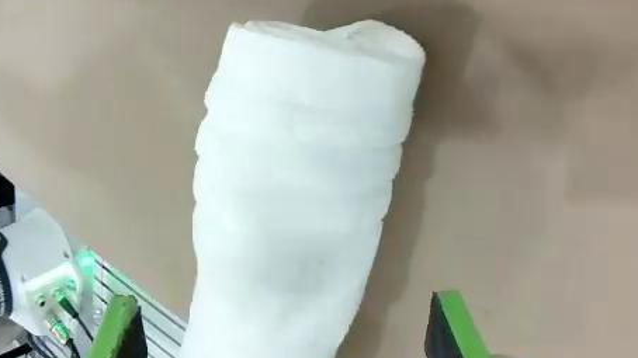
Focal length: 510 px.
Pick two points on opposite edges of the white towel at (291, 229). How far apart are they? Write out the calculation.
Physical size ~ 8.1 cm
Edge pixels: (195, 208), (376, 249)
Size in pixels = sqrt((376 - 195)**2 + (249 - 208)**2) = 186 px
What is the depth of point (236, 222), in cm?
20.1
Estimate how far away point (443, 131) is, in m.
0.222
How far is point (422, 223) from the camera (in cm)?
23.7
